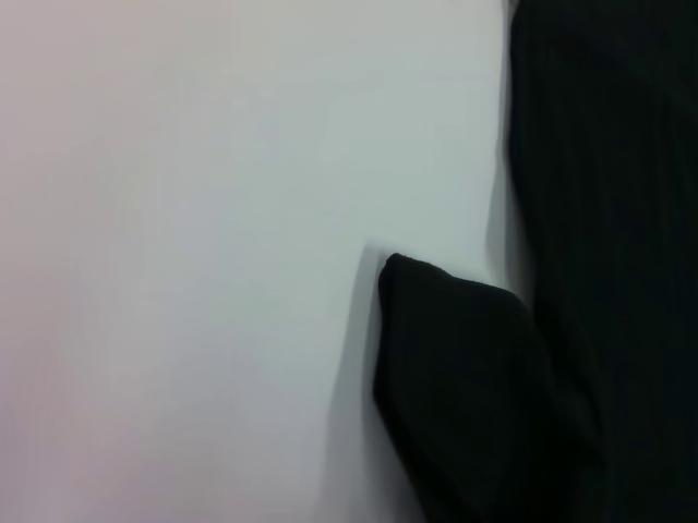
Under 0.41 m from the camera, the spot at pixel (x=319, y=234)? yes
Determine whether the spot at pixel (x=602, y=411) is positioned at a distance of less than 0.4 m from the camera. yes
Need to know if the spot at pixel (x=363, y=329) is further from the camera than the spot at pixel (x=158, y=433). yes
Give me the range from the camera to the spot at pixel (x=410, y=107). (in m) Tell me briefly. It's 0.258 m away.
